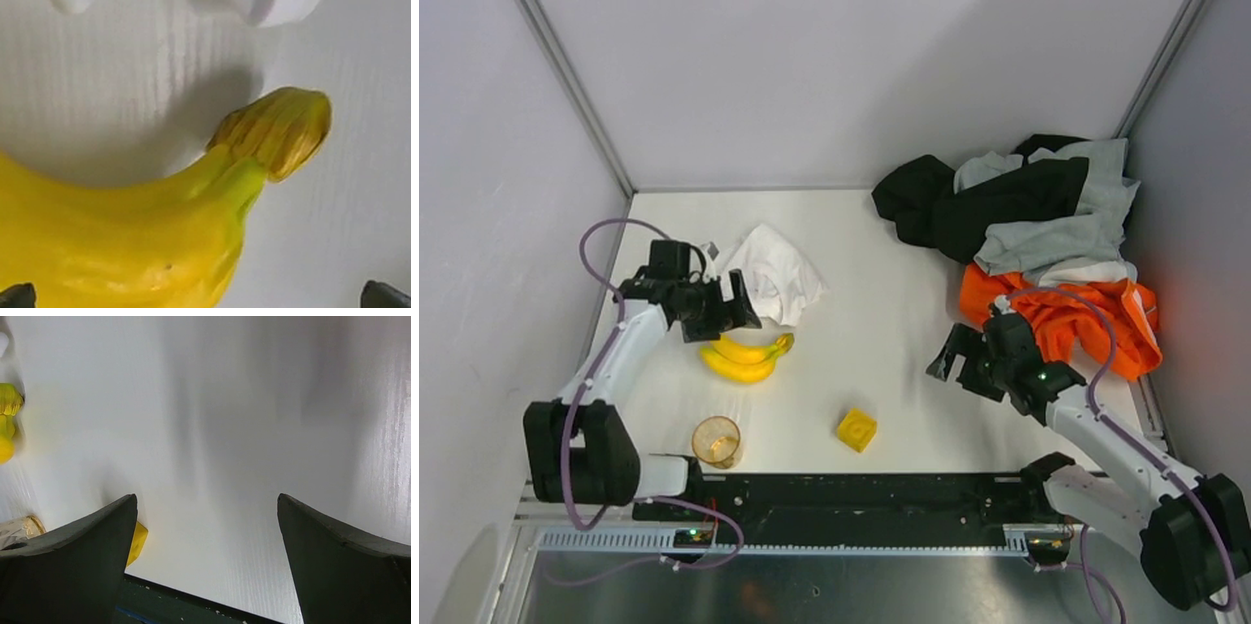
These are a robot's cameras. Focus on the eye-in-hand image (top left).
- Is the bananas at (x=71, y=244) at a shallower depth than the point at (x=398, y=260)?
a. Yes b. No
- a. Yes
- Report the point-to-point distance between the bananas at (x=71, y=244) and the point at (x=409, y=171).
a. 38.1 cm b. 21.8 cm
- b. 21.8 cm
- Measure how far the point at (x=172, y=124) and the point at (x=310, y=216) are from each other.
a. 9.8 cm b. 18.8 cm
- a. 9.8 cm
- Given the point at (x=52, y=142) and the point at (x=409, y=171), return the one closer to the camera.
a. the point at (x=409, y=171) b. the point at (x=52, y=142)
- b. the point at (x=52, y=142)
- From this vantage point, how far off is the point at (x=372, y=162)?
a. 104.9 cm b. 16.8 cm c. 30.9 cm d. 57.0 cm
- c. 30.9 cm
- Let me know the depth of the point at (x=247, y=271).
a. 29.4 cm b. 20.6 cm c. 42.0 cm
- a. 29.4 cm
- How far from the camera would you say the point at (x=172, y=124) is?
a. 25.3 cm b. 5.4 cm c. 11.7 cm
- a. 25.3 cm
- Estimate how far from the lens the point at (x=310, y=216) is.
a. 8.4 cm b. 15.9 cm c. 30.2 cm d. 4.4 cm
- c. 30.2 cm
